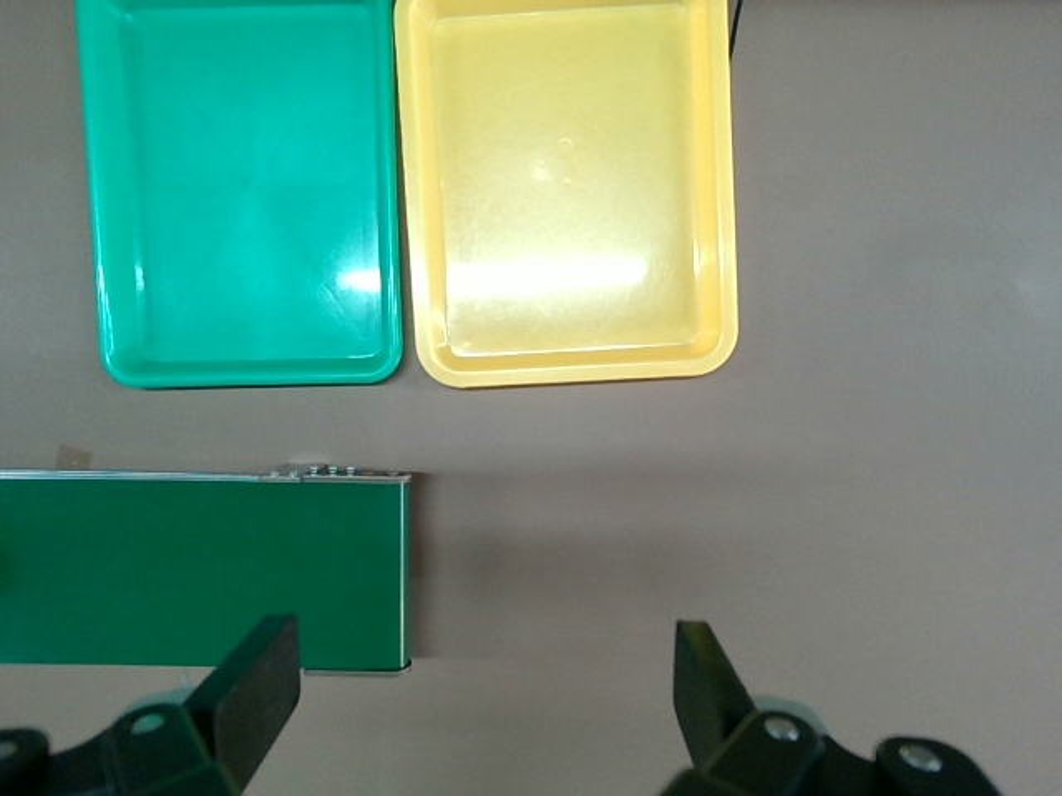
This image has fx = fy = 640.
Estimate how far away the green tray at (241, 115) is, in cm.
52.5
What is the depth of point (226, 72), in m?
0.538
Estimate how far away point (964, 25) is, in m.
0.534
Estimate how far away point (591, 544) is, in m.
0.564
